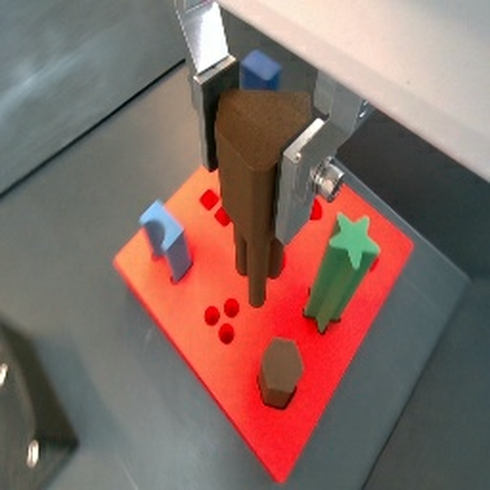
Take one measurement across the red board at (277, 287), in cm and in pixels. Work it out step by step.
Real size ≈ 23.3 cm
Edges: (195, 373), (362, 200)
Size in the image = √((362 − 195)² + (373 − 200)²) = 240 px
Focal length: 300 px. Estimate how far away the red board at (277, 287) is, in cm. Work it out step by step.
Depth = focal length × real size ÷ size in the image = 300 × 23.3 ÷ 240 = 29.1 cm
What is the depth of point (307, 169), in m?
0.108
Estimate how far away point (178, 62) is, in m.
0.513
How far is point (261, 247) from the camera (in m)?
0.146
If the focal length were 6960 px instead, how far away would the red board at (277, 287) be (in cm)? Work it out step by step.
Depth = focal length × real size ÷ size in the image = 6960 × 23.3 ÷ 240 = 675.7 cm
